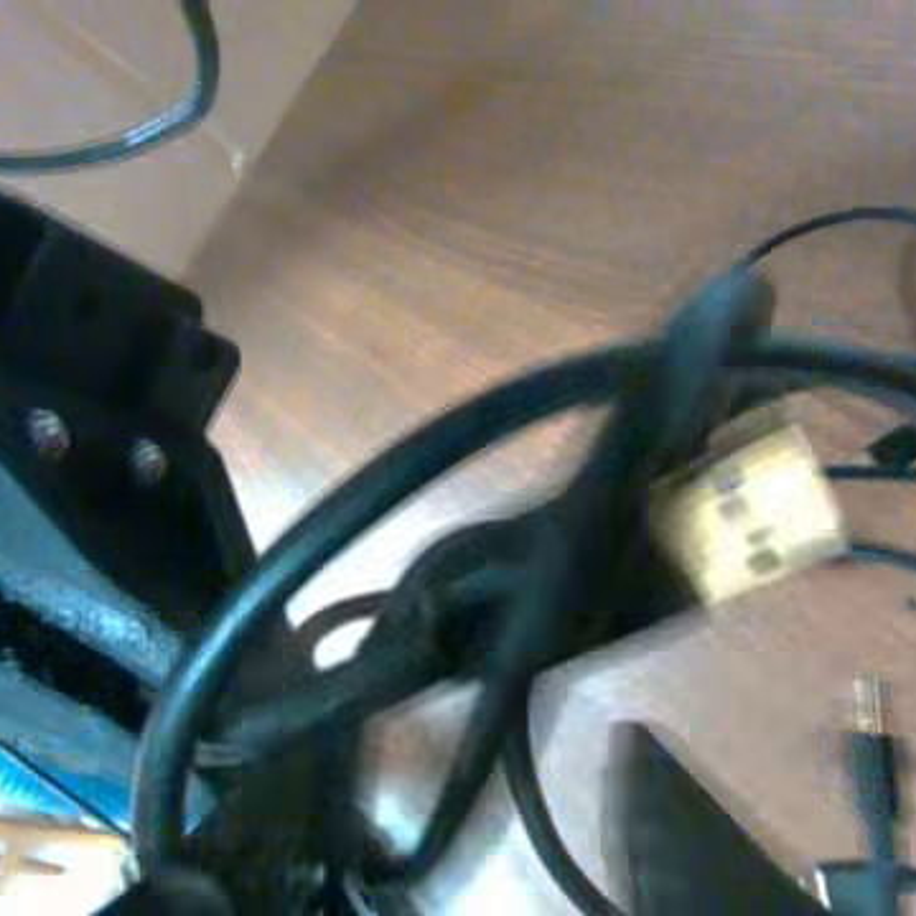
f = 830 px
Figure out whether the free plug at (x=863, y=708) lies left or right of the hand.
Confirmed: right.
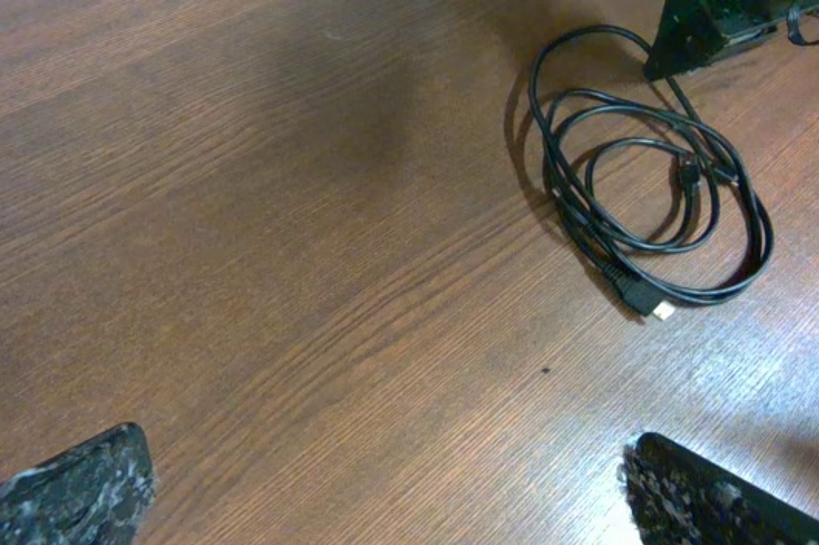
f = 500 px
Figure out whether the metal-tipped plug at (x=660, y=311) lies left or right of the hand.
Confirmed: right.
